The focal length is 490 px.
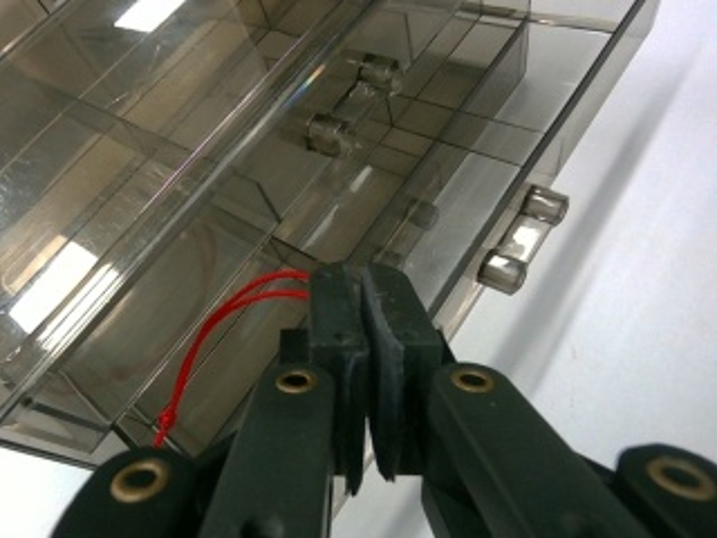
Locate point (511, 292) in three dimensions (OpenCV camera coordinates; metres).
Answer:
(0.041, 0.006, 0.136)

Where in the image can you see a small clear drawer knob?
[520,236]

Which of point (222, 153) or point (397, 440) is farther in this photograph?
point (222, 153)

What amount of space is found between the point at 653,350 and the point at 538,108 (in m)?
0.123

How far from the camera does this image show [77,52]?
0.609 feet

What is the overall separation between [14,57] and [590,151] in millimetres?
241

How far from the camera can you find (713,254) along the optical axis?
186 millimetres

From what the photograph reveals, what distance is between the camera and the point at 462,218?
0.708 ft

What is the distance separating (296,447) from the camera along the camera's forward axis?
5.8cm

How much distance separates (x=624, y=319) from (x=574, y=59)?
0.460ft

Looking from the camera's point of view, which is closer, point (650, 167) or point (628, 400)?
point (628, 400)

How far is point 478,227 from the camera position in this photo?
0.695 ft

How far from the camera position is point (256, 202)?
129 millimetres

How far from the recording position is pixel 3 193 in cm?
15.3

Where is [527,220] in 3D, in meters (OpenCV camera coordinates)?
(0.048, -0.014, 0.145)

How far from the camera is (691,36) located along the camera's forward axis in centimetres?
24.1

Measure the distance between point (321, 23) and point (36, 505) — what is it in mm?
215

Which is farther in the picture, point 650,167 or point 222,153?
point 650,167
